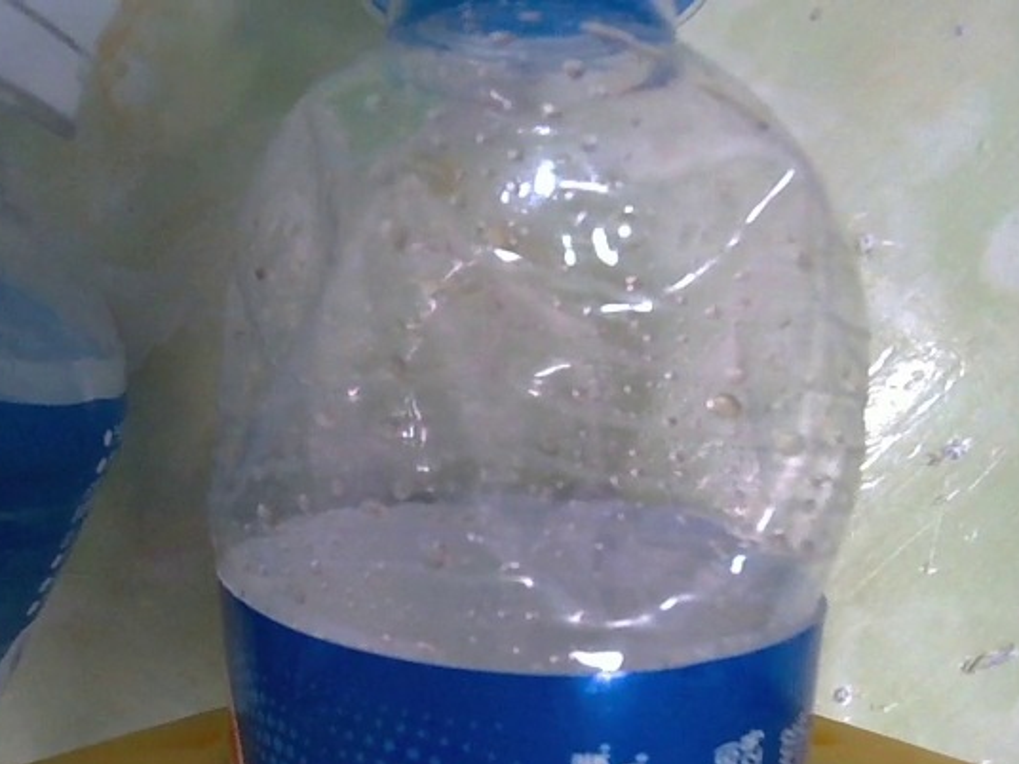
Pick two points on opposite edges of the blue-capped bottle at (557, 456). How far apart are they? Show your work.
Actual size ≈ 8.7 cm
Edge pixels: (219, 456), (860, 456)
Size in the image = 860 - 219 = 641 px
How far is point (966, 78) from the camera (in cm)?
9.6
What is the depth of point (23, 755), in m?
0.11
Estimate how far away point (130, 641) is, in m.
0.11
